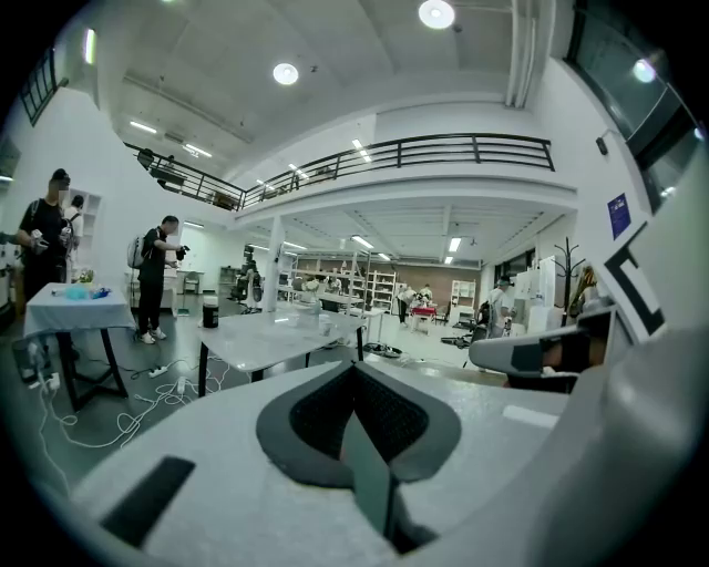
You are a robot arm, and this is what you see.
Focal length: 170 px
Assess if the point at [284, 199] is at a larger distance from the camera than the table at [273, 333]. yes
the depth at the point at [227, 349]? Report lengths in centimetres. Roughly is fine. 54 centimetres
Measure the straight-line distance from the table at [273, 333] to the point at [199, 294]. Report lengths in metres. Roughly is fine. 5.46 metres
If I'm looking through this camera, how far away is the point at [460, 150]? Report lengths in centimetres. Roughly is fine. 208 centimetres
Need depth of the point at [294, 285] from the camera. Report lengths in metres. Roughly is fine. 3.33 metres
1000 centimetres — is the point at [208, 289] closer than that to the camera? yes
